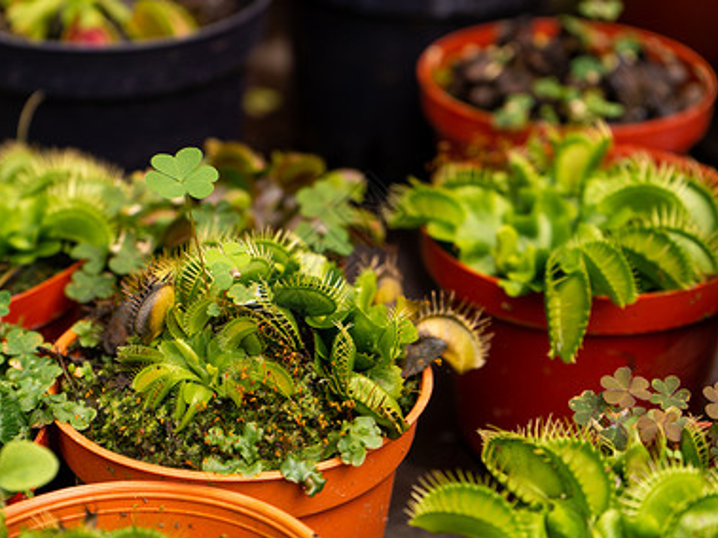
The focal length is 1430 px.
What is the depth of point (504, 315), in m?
0.386
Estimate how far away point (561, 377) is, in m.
0.390
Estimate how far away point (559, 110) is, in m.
0.498
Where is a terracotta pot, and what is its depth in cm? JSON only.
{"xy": [482, 127], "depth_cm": 48.5}
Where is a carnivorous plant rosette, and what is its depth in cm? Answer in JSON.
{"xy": [256, 351], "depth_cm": 33.2}
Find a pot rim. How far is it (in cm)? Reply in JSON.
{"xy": [228, 476], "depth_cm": 31.7}
